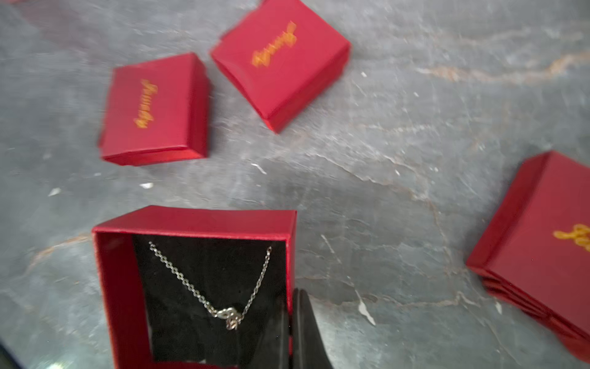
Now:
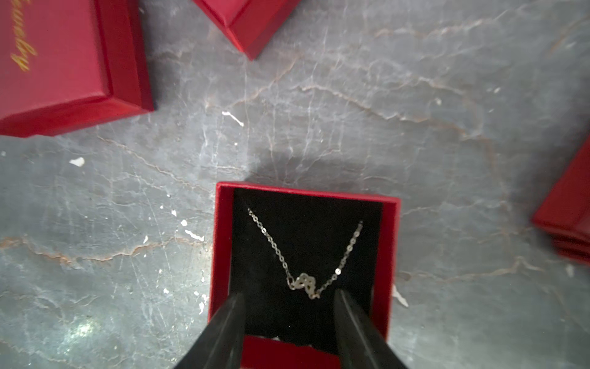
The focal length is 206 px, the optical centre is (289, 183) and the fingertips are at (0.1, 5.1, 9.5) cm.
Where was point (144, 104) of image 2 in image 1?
[202, 153]
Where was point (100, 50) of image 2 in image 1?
[188, 122]
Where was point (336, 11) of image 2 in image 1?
[332, 111]
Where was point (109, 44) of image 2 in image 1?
[193, 118]
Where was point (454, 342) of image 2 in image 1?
[411, 361]
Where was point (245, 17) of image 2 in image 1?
[277, 115]
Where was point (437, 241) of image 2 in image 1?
[397, 272]
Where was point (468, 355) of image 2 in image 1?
out of view
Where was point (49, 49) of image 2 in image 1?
[160, 118]
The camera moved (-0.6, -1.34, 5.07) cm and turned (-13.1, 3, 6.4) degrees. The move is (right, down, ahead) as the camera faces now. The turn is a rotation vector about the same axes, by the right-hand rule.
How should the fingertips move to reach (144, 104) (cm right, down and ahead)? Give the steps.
Same point in image 1: (202, 153)
Lens distortion: small
Without the rotation = (202, 153) rotated by (13.1, -3, -6.4) degrees = (178, 113)
Parallax in x = 178 - 144 = 34 px
Pixels from centre = 178 - 289 = -111 px
Depth = (focal length * move right - pixels from centre * move ahead) / parallax = (206 * (-0.6) - (-111) * 5.07) / 34 = (-123.6 - (-562.77)) / 34 = 439.17 / 34 = 12.9 cm
Right of the camera: about -9.1 cm
Down from the camera: about -4.6 cm
Offset = (right, down, depth) - fingertips = (-9.1, -4.6, 12.9) - (0.1, 5.1, 9.5) = (-9.2, -9.7, 3.4) cm
Between the fingers? no
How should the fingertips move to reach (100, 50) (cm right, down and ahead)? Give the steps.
Same point in image 1: (188, 122)
Lens distortion: small
Without the rotation = (188, 122) rotated by (13.1, -3, -6.4) degrees = (154, 78)
Parallax in x = 154 - 100 = 54 px
Pixels from centre = 154 - 289 = -135 px
Depth = (focal length * move right - pixels from centre * move ahead) / parallax = (206 * (-0.6) - (-135) * 5.07) / 54 = (-123.6 - (-684.45)) / 54 = 560.85 / 54 = 10.4 cm
Right of the camera: about -9.6 cm
Down from the camera: about -6.3 cm
Offset = (right, down, depth) - fingertips = (-9.6, -6.3, 10.4) - (0.1, 5.1, 9.5) = (-9.7, -11.4, 0.9) cm
Between the fingers? no
